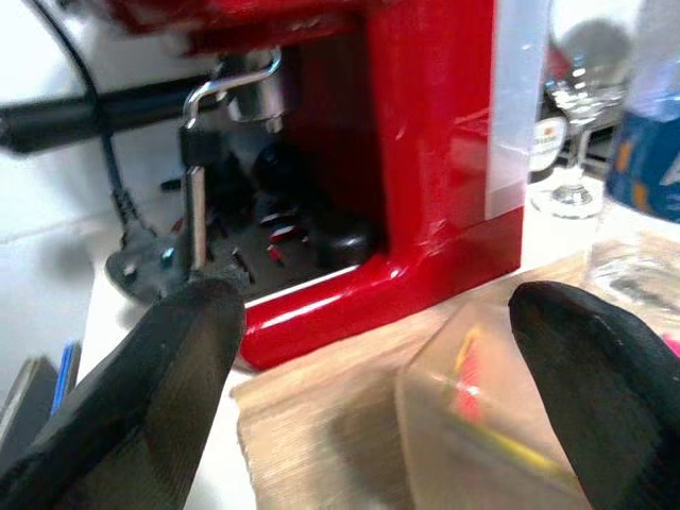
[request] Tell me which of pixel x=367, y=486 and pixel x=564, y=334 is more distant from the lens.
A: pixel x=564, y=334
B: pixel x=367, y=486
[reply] B
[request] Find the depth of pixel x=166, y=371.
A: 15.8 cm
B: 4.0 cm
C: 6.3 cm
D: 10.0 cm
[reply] C
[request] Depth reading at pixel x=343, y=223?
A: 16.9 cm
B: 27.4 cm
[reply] B
